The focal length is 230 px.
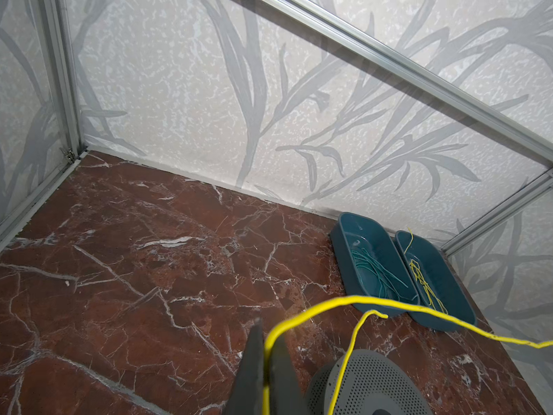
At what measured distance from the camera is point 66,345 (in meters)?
0.29

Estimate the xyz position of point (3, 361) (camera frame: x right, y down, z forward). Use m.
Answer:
(-0.321, 0.169, 0.260)

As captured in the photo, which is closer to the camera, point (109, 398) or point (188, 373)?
point (109, 398)

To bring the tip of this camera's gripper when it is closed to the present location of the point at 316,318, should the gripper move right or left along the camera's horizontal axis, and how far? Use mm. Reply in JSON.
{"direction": "right", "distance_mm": 83}

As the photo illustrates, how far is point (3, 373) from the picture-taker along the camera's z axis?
0.835 ft

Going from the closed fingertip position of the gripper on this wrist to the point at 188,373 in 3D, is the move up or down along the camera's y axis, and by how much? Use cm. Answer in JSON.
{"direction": "down", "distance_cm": 17.0}

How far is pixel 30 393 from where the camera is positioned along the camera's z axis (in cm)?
25.4

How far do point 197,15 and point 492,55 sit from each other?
0.58 metres

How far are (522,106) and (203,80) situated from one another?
72.9cm

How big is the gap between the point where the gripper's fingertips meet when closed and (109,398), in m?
0.32

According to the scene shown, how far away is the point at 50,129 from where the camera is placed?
0.46 m

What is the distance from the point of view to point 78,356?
0.952 feet

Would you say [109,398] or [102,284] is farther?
[102,284]

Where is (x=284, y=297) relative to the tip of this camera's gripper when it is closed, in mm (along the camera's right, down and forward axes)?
(20, 119, 377)

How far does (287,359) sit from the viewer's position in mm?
75

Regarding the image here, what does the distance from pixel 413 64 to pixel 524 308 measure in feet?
2.39

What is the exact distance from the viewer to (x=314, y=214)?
688 mm

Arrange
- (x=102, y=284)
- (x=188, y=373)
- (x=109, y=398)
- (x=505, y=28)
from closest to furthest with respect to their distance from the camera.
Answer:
(x=109, y=398) → (x=188, y=373) → (x=102, y=284) → (x=505, y=28)

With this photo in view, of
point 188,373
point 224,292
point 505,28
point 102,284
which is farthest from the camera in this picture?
point 505,28

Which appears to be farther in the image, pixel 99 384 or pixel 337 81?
pixel 337 81

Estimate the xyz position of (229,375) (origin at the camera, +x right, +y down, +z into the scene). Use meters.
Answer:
(-0.071, 0.235, 0.347)

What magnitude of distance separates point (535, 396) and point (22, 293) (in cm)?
105.4

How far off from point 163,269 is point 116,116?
0.35 meters

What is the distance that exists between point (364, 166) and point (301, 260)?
303 millimetres

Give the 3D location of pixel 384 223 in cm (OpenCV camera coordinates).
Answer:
(36.4, 5.1, 80.8)

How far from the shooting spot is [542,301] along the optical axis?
66.6 centimetres

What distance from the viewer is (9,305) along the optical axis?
0.29m
